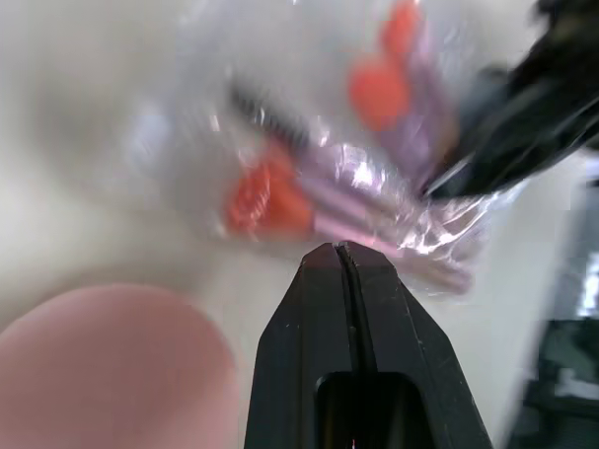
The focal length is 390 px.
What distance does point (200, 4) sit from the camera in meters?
0.131

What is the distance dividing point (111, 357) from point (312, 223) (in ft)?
0.242

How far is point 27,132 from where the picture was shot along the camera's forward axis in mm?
98

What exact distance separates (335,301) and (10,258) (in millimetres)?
78

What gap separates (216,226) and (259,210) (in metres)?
0.015

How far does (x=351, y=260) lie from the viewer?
0.259ft

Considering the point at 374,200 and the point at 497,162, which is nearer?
the point at 497,162

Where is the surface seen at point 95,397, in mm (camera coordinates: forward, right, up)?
(88, -47, -39)

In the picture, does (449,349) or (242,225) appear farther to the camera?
(242,225)

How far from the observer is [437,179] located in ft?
0.391

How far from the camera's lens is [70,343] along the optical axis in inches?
3.50

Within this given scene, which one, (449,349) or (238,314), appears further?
(238,314)

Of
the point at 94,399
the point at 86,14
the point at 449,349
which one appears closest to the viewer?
the point at 449,349

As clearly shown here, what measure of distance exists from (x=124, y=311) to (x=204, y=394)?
30 millimetres

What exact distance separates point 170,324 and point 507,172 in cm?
10.4

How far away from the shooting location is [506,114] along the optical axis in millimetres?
111

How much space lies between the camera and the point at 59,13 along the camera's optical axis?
0.108 meters

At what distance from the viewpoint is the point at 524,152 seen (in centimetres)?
11.1

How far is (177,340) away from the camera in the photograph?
10.2 centimetres

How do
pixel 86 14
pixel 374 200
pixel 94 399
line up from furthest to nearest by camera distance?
pixel 374 200
pixel 86 14
pixel 94 399

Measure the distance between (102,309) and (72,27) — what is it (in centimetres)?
7.9

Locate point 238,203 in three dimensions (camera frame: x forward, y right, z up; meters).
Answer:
(0.125, -0.020, 0.007)

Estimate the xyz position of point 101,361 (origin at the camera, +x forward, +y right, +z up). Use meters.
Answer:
(0.091, -0.047, -0.032)
